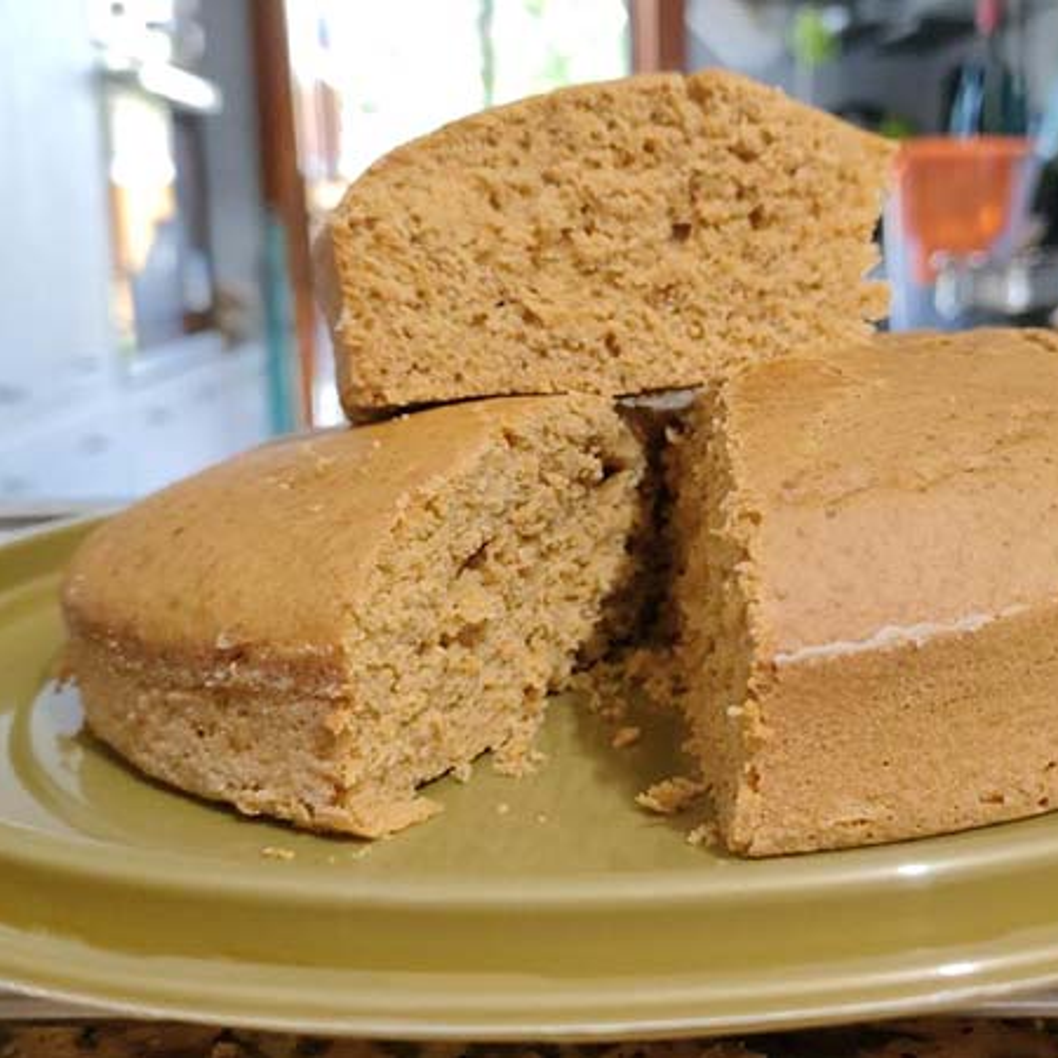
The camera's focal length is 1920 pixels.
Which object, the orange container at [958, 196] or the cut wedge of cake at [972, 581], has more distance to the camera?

the orange container

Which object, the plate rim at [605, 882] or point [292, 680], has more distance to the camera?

point [292, 680]

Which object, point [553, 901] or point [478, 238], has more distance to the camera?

point [478, 238]

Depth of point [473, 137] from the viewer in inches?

19.0 in

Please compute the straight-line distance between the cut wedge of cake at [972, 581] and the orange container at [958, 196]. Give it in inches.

31.8 in

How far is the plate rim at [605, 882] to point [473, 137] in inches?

8.7 in

